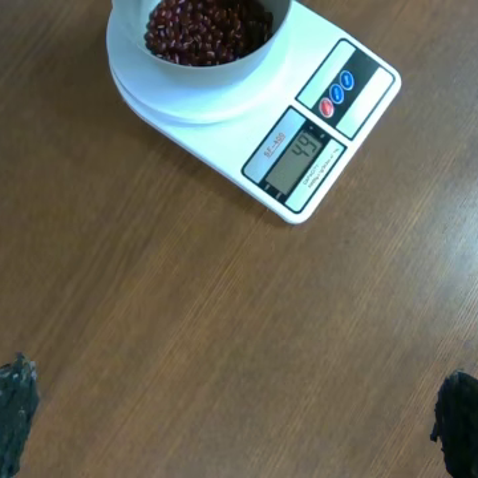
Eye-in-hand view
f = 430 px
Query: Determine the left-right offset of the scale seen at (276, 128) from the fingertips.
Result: right 2.5 cm
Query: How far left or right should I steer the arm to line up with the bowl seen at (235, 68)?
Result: left 0.5 cm
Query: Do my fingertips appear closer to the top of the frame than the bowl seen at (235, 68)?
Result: no
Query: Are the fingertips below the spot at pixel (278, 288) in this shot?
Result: yes
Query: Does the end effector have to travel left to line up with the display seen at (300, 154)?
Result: no
